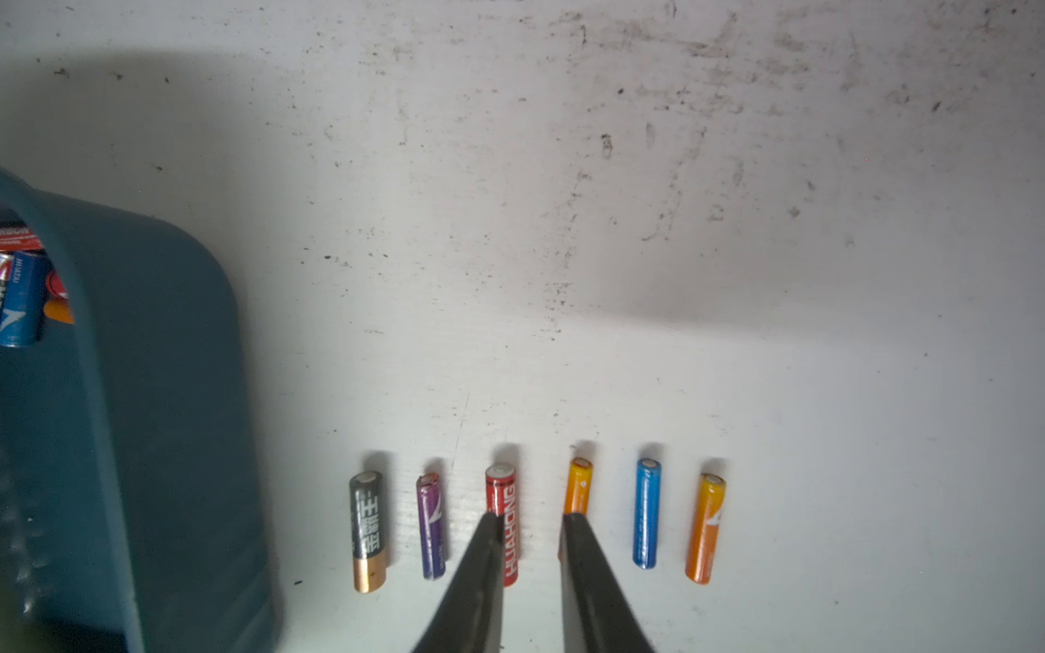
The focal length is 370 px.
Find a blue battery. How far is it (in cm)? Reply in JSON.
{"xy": [647, 484], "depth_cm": 15.3}
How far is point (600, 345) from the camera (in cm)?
15.7
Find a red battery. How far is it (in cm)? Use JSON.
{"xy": [498, 472], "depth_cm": 15.7}
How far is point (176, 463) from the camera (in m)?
0.12
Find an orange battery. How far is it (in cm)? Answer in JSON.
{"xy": [713, 486], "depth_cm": 15.3}
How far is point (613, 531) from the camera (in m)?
0.17
